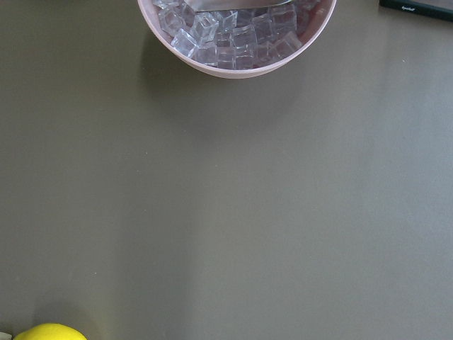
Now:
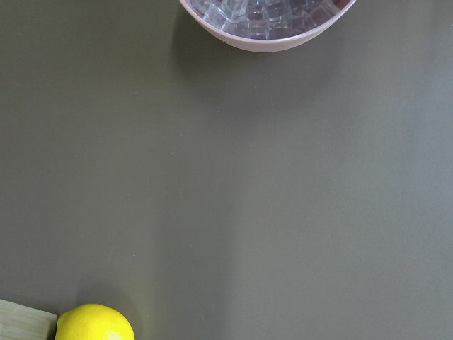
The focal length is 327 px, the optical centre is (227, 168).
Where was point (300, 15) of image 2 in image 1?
[265, 45]
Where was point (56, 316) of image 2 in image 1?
[11, 336]
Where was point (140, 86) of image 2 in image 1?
[107, 103]
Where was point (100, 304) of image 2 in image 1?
[58, 324]
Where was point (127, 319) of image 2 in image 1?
[86, 337]
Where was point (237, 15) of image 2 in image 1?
[206, 41]
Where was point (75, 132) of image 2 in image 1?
[37, 146]
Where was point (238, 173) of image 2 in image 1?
[202, 192]
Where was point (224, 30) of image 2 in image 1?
[192, 55]
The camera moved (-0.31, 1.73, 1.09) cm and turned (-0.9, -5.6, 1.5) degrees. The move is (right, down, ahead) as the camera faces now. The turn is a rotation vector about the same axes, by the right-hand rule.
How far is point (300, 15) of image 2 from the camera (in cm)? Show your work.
Match in image 1: (265, 45)
Lens distortion: small
Corrected for the turn = (265, 45) rotated by (0.9, 5.6, -1.5) degrees = (295, 36)
Disparity in y = 36 − 15 = 21 px
Pixels from centre = 36 − 168 = -132 px
Depth = (focal length × move down − pixels from centre × move ahead) / disparity = (327 × 1.73 − (-132) × 1.09) / 21 = (565.71 − (-143.88)) / 21 = 709.59 / 21 = 33.8 cm
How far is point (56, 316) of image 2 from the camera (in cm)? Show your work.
Match in image 1: (11, 336)
Lens distortion: small
Corrected for the turn = (11, 336) rotated by (0.9, 5.6, -1.5) degrees = (60, 325)
Disparity in y = 325 − 316 = 9 px, too small to triangulate
Depth by eye ≈ 39.9 cm
